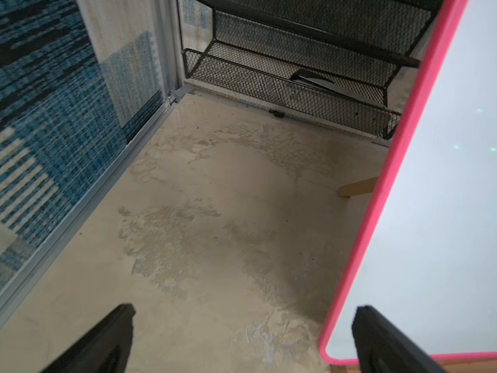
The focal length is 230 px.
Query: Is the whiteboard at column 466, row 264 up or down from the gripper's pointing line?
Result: down
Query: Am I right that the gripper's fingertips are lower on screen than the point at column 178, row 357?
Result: no
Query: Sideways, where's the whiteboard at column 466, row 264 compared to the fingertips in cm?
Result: 14.3 right
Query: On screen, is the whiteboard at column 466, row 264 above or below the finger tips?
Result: above
